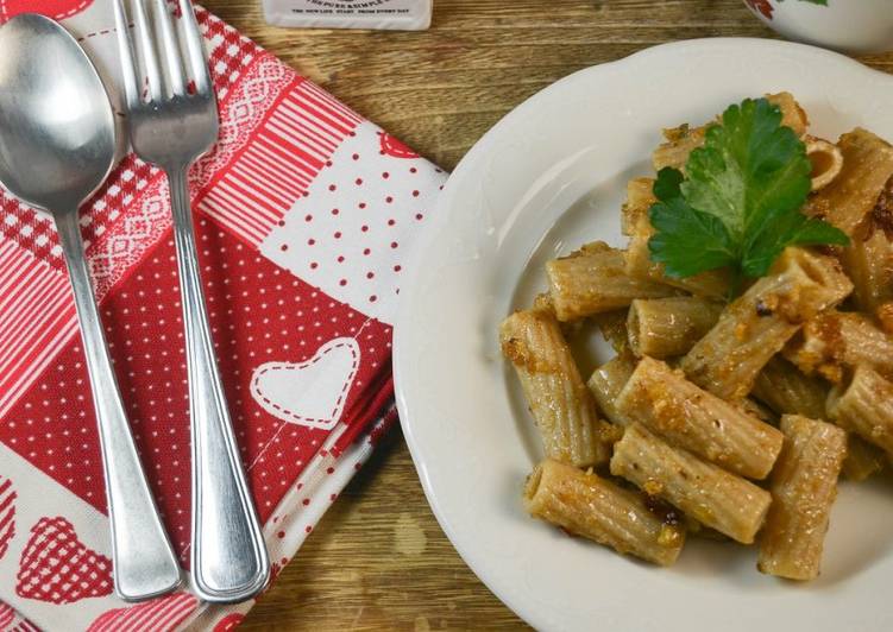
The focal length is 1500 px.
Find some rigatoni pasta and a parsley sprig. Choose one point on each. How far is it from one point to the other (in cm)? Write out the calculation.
Rigatoni pasta: pixel (765, 321), depth ~ 41.0 cm
Parsley sprig: pixel (736, 198), depth ~ 41.7 cm
Difference across the image ~ 3.5 cm
Depth difference = 41.7 - 41.0 = 0.7 cm
Distance = sqrt(difference across the image**2 + depth difference**2) = sqrt(3.5**2 + 0.7**2) = 3.6 cm
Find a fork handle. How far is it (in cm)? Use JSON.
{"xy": [214, 446], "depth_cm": 44.4}
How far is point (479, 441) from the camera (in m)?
0.44
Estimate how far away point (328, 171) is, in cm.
47.6
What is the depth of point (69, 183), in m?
0.47
